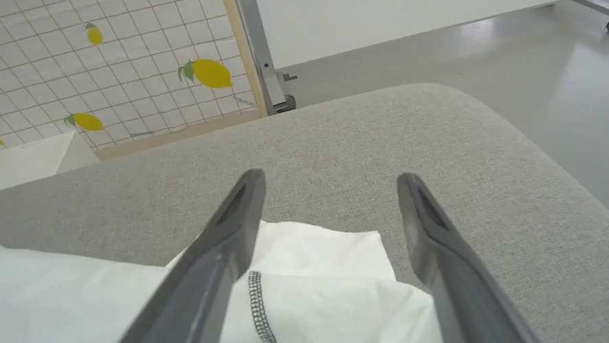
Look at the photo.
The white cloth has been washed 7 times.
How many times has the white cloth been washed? 7 times
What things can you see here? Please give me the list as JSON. ["white cloth", "grey fabric-like surface", "two dark gripper fingers", "white grid-patterned panel with yellow lemons", "grey floor", "metal post"]
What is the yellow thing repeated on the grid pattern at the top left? Lemons
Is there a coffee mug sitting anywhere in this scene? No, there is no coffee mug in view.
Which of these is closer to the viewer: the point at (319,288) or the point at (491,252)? Going with the point at (319,288).
